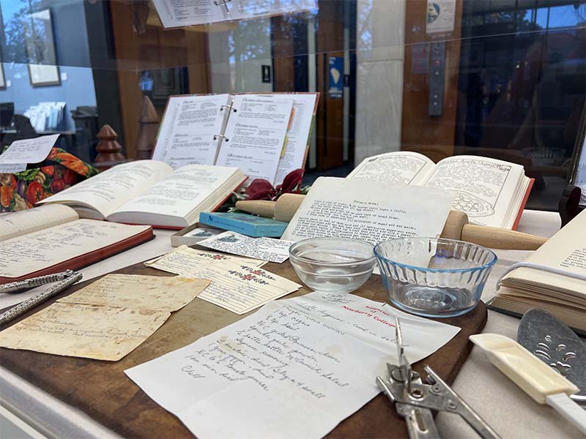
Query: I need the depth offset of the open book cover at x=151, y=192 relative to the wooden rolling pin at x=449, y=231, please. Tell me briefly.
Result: I'd say 0.266 m.
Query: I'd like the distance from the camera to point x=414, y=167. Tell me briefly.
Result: Roughly 1.012 m.
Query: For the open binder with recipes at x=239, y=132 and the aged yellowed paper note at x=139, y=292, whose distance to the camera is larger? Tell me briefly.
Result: It would be the open binder with recipes.
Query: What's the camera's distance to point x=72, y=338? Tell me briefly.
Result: 0.618 m, roughly.
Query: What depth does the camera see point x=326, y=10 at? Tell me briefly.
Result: Looks like 1.419 m.
